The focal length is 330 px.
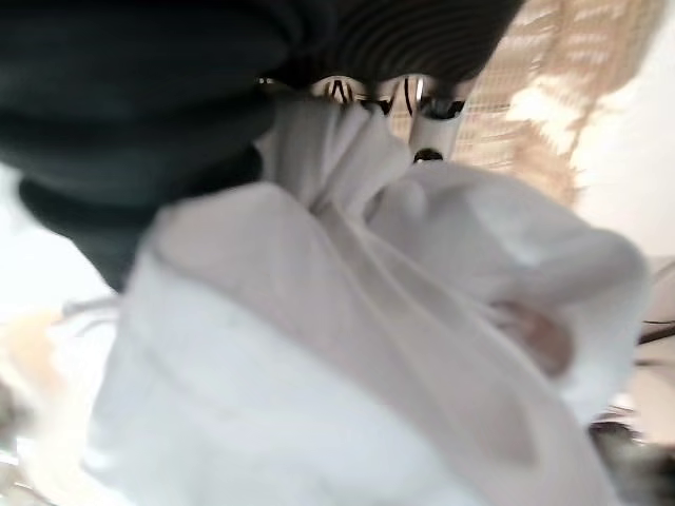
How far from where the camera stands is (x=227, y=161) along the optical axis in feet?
0.218

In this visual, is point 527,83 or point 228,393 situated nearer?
point 228,393

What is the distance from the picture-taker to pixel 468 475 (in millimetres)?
67

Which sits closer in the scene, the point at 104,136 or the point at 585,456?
the point at 104,136

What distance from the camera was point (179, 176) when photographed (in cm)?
6.1

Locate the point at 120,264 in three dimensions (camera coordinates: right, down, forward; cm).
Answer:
(-4.3, -0.1, 7.1)

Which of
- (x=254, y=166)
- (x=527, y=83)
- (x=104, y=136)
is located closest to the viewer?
(x=104, y=136)

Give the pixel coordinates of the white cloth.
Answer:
(348, 337)

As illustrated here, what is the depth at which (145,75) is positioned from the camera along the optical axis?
4.6 centimetres

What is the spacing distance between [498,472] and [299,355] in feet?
0.163

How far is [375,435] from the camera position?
6.5 centimetres

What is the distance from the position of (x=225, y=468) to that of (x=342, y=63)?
9.3 cm

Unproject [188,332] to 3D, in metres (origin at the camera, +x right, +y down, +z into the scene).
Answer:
(-0.025, 0.012, 0.063)

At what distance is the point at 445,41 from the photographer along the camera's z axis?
76 mm

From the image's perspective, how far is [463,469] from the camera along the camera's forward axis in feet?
0.219

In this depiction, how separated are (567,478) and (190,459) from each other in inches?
3.39

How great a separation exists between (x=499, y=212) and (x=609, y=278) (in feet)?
0.117

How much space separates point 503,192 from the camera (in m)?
0.093
